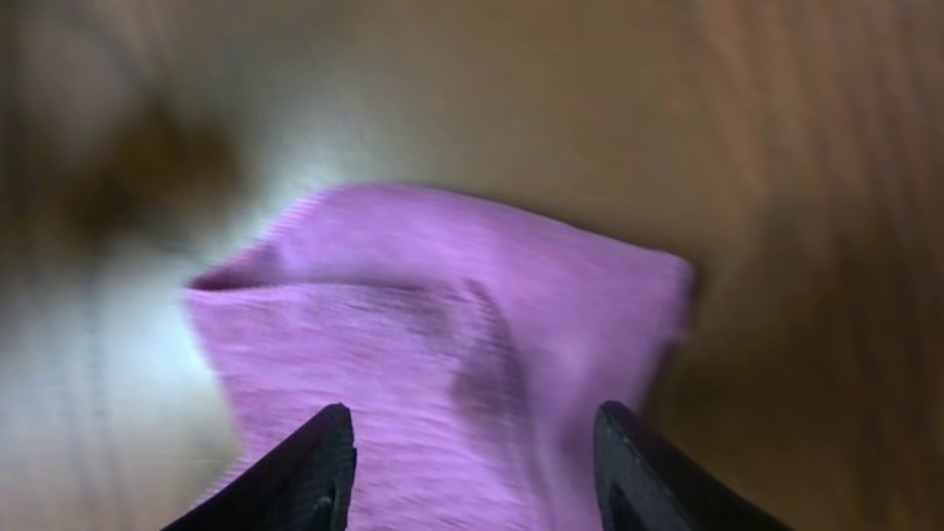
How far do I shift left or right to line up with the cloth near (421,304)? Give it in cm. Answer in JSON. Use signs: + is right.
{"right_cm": -1.7}
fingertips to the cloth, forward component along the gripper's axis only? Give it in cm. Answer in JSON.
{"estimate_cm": 7.9}
